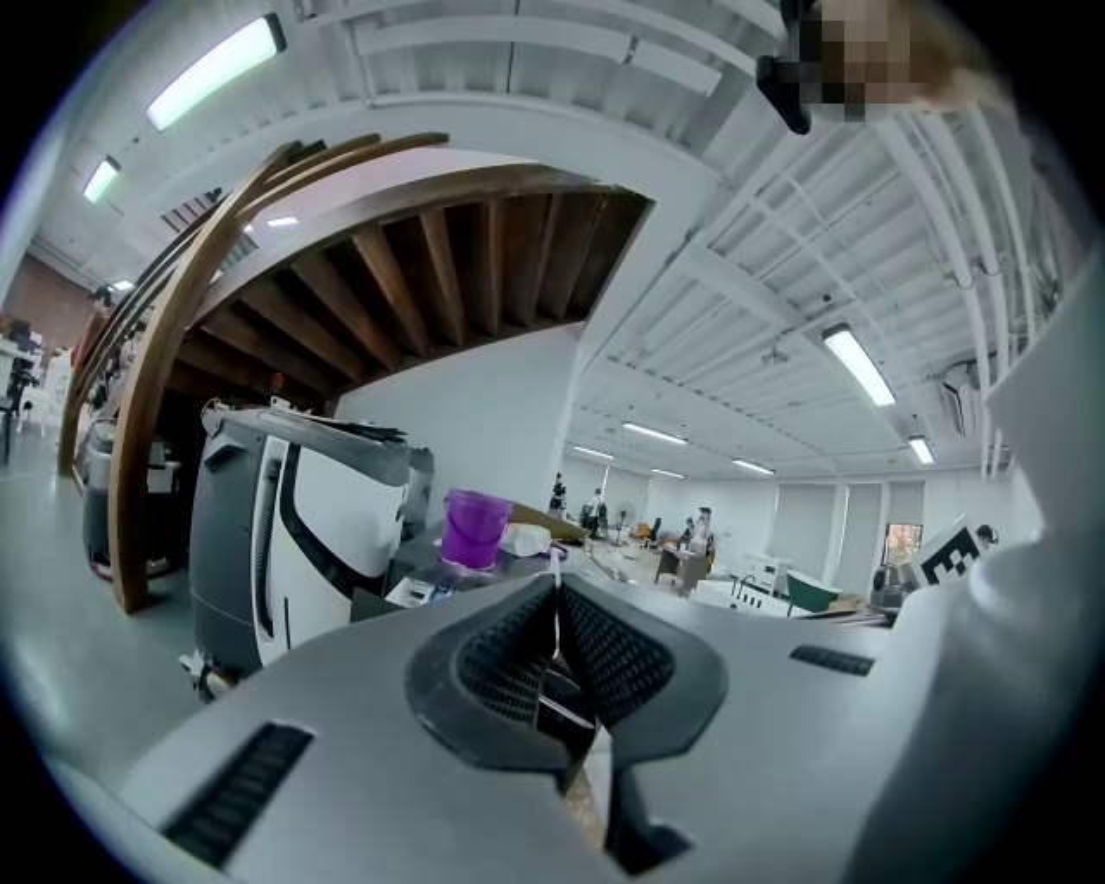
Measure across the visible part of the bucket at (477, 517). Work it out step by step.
True size ≈ 14.1 cm
Edges: (443, 522), (502, 537)
Size in the image = √((502 − 443)² + (537 − 522)²) = 61 px
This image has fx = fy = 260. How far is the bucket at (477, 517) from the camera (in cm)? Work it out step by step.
Depth = focal length × true size ÷ size in the image = 260 × 14.1 ÷ 61 = 60.1 cm
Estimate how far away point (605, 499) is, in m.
5.591
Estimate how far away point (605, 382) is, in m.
3.262
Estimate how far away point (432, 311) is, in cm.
144.7
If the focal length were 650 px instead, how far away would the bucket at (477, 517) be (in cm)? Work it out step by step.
Depth = focal length × true size ÷ size in the image = 650 × 14.1 ÷ 61 = 150.2 cm
